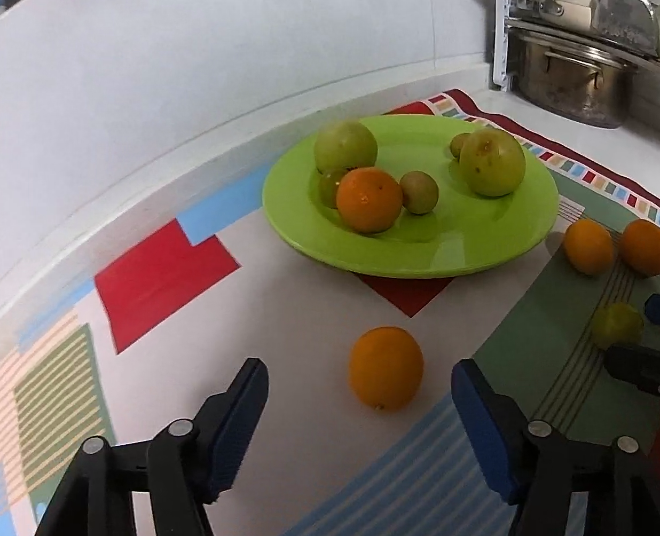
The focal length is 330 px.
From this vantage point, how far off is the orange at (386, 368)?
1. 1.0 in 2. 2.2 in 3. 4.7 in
3.
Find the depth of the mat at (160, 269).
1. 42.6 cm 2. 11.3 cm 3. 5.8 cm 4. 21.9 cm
4.
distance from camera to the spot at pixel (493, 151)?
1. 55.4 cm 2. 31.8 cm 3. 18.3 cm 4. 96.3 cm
3.
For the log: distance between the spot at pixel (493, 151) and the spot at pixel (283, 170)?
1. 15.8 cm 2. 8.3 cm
1.
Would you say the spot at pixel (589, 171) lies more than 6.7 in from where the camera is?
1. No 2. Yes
2.
